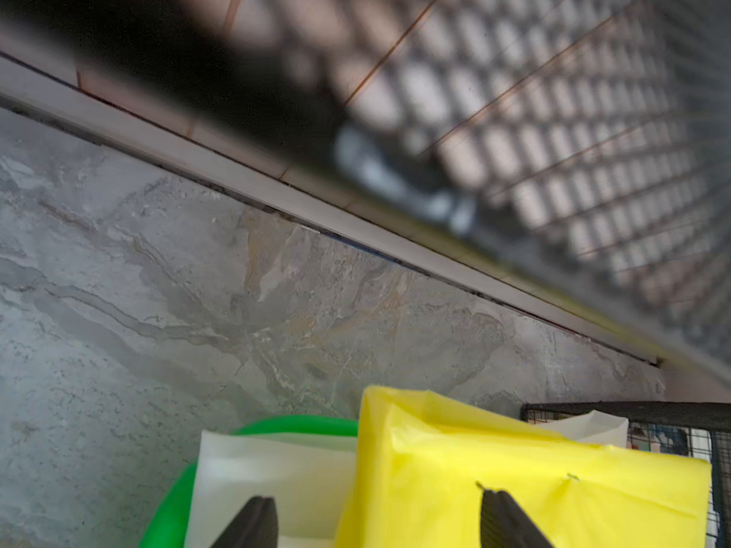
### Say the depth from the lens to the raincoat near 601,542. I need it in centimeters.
18.9 centimetres

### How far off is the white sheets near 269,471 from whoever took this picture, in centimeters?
14.8 centimetres

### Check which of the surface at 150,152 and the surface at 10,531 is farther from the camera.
The surface at 150,152

